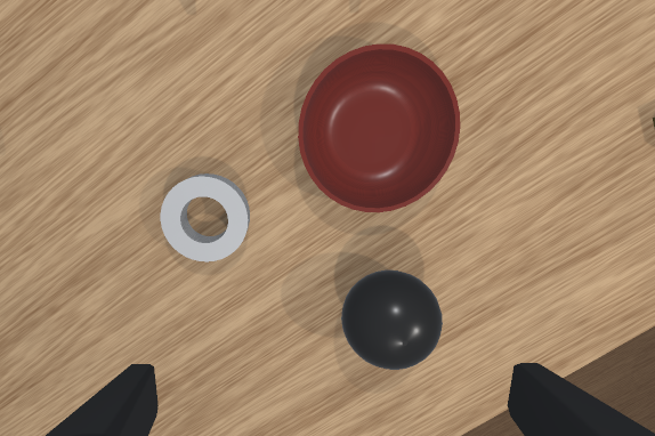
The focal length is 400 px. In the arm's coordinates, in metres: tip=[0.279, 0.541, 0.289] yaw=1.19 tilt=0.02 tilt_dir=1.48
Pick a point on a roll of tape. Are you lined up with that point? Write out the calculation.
Roll of tape: at (185, 232)
Spot straight below the gripper: (298, 216)
Error right in the picture ≈ -0.078 m
Error up in the picture ≈ -0.007 m
Picture right, in the arm's axes = (cos(yaw), sin(yaw)) = (cos(1.19), sin(1.19)) = (0.372, 0.928)
Picture up, in the arm's axes = (-sin(yaw), cos(yaw)) = (-0.928, 0.372)
Move = error right * picture right + error up * picture up = -0.078 * (0.372, 0.928) + (-0.007) * (-0.928, 0.372) = (-0.023, -0.075) m
Target = tip + move = (0.279, 0.541) + (-0.023, -0.075) = (0.256, 0.466) m
Distance to move = sqrt((-0.023)^2 + (-0.075)^2) = 0.078 m
Lined up (within 0.02 m)? 0.078 >= 0.02, so no
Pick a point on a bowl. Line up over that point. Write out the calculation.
Bowl: at (379, 128)
Spot straight below the gripper: (298, 216)
Error right in the picture ≈ 0.054 m
Error up in the picture ≈ 0.061 m
Picture right, in the arm's axes = (cos(yaw), sin(yaw)) = (cos(1.19), sin(1.19)) = (0.372, 0.928)
Picture up, in the arm's axes = (-sin(yaw), cos(yaw)) = (-0.928, 0.372)
Move = error right * picture right + error up * picture up = 0.054 * (0.372, 0.928) + 0.061 * (-0.928, 0.372) = (-0.037, 0.073) m
Target = tip + move = (0.279, 0.541) + (-0.037, 0.073) = (0.242, 0.614) m
Distance to move = sqrt((-0.037)^2 + 0.073^2) = 0.082 m
Lined up to begin with (within 0.02 m)? 0.082 >= 0.02, so no
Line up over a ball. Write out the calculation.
Ball: at (391, 320)
Spot straight below the gripper: (298, 216)
Error right in the picture ≈ 0.054 m
Error up in the picture ≈ -0.052 m
Picture right, in the arm's axes = (cos(yaw), sin(yaw)) = (cos(1.19), sin(1.19)) = (0.372, 0.928)
Picture up, in the arm's axes = (-sin(yaw), cos(yaw)) = (-0.928, 0.372)
Move = error right * picture right + error up * picture up = 0.054 * (0.372, 0.928) + (-0.052) * (-0.928, 0.372) = (0.068, 0.031) m
Target = tip + move = (0.279, 0.541) + (0.068, 0.031) = (0.347, 0.572) m
Distance to move = sqrt(0.068^2 + 0.031^2) = 0.075 m
Lined up to begin with (within 0.02 m)? 0.075 >= 0.02, so no
